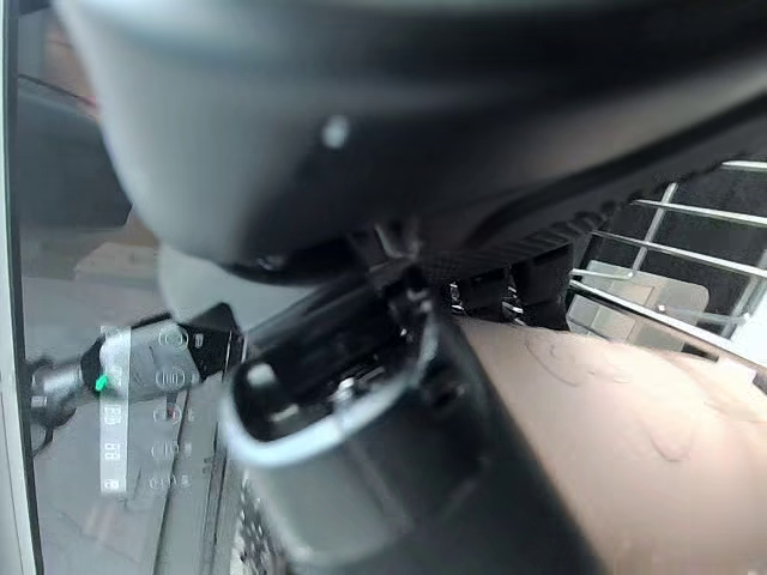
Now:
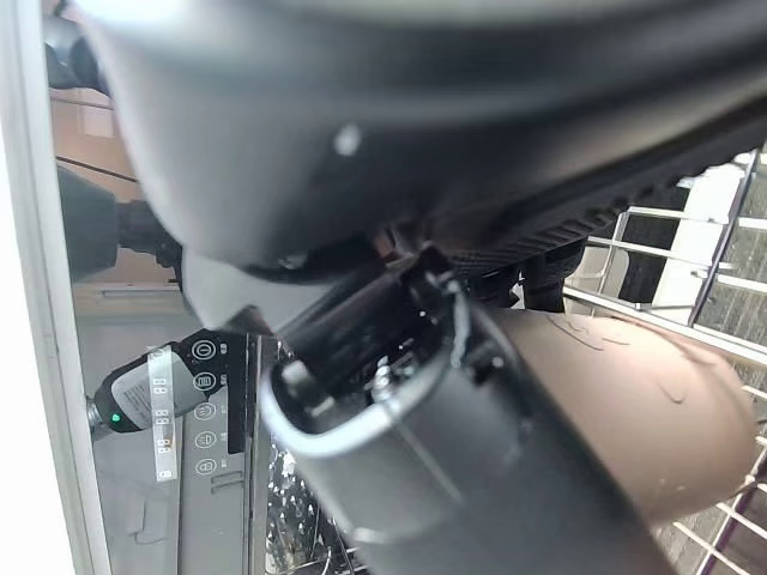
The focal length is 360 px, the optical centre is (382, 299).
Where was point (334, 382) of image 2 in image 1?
moved
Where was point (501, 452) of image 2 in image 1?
moved
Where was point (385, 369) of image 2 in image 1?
moved
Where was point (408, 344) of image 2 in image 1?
moved
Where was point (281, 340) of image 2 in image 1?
moved
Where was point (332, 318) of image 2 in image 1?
moved
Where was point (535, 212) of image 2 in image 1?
on the gripper
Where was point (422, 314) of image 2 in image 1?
moved
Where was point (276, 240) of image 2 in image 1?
on the gripper
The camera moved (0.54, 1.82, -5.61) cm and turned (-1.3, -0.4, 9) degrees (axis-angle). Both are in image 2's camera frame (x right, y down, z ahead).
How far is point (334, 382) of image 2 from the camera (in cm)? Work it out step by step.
In image 1: it moved, so can't triangulate
Estimated depth: about 7.0 cm
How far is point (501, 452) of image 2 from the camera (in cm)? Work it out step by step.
In image 1: it moved, so can't triangulate
Estimated depth: about 6.1 cm
